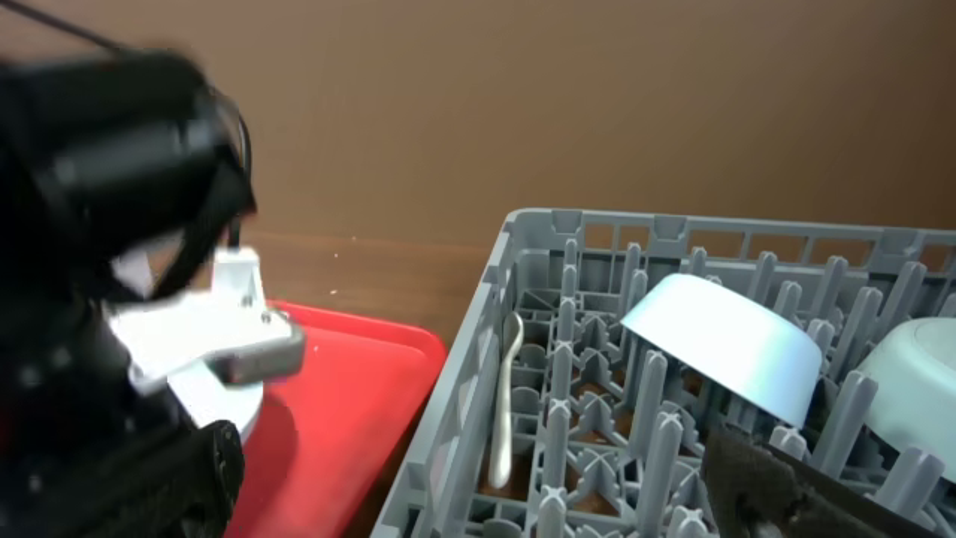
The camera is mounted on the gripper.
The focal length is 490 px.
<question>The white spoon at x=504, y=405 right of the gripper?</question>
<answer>Yes.</answer>
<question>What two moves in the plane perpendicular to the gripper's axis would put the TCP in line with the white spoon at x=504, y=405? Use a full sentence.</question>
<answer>To line the gripper up with the white spoon at x=504, y=405 in its own frame, it should move 0.8 in right and 6.0 in down.</answer>
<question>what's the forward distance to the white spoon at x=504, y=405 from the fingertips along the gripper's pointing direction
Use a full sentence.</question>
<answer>Counting only the direction the gripper points, the white spoon at x=504, y=405 is ahead of the jaw tips by 7.5 in.</answer>
